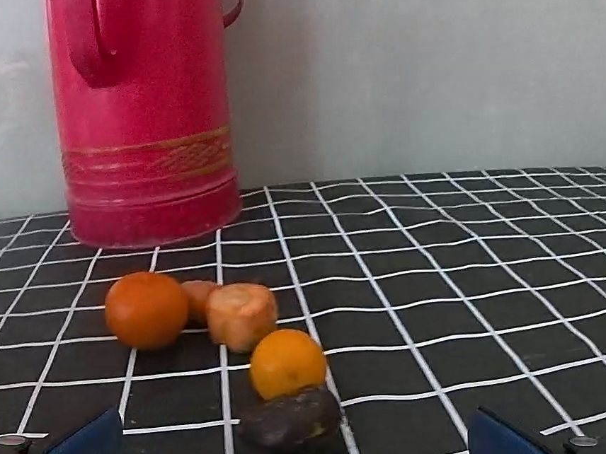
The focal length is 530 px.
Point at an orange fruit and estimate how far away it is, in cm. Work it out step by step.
Pixel: (146, 305)
Opposite edges: (105, 311), (188, 311)
Span in the image = 188 - 105 = 83 px
Real span ≈ 4.0 cm
Depth = focal length · real span / span in the image = 530 · 4.0 / 83 = 25.5 cm
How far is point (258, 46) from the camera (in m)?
0.464
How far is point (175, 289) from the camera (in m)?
0.249
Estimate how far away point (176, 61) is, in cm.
33.9
